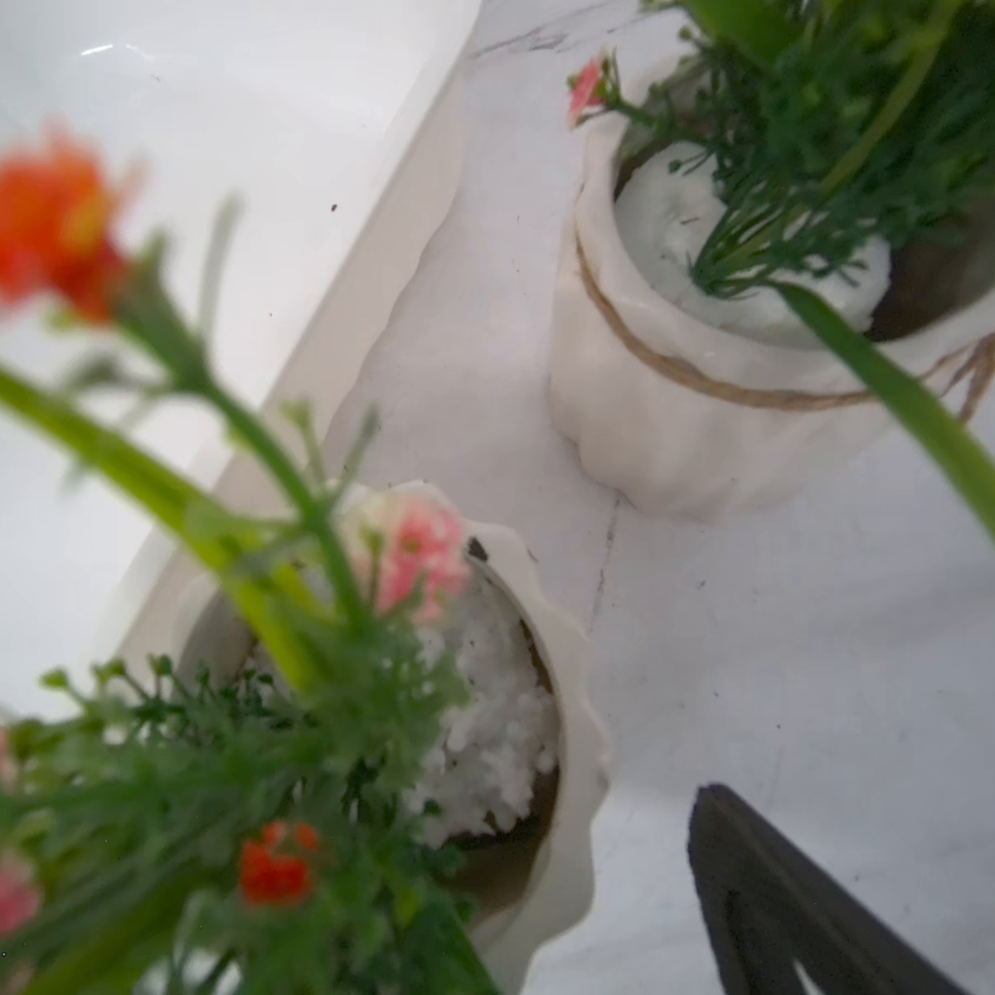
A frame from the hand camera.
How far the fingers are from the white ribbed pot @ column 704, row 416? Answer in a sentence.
The gap between the jaw tips and the white ribbed pot @ column 704, row 416 is about 9.2 centimetres.

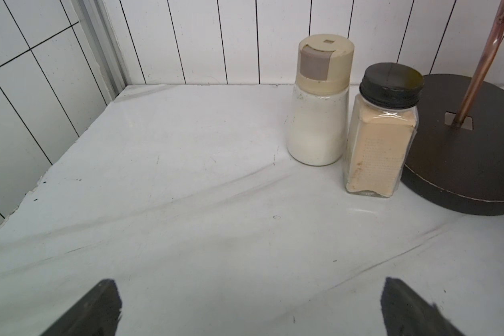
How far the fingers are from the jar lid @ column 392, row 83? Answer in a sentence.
The gap between the jaw tips and the jar lid @ column 392, row 83 is about 16.5 centimetres.

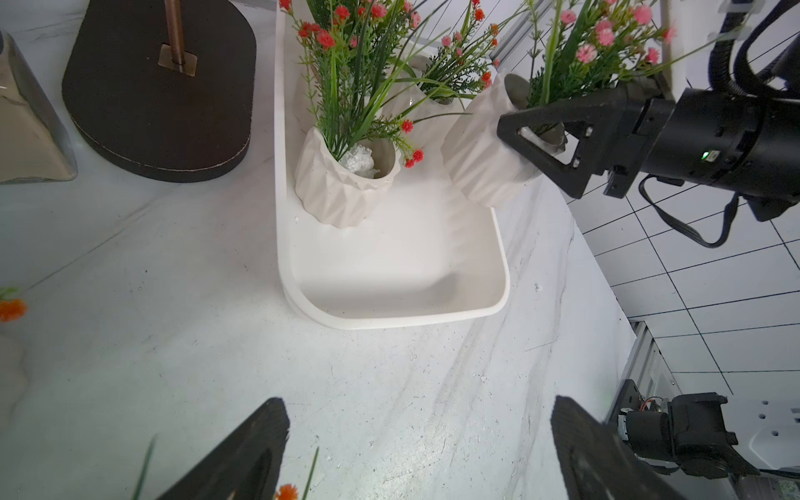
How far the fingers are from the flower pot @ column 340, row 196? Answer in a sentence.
The gap between the jaw tips and the flower pot @ column 340, row 196 is about 20.1 centimetres.

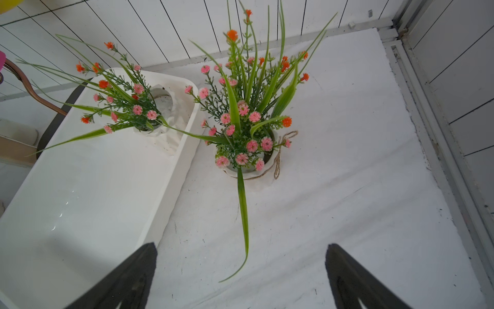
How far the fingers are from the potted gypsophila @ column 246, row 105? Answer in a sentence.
The gap between the jaw tips and the potted gypsophila @ column 246, row 105 is about 11.0 centimetres.

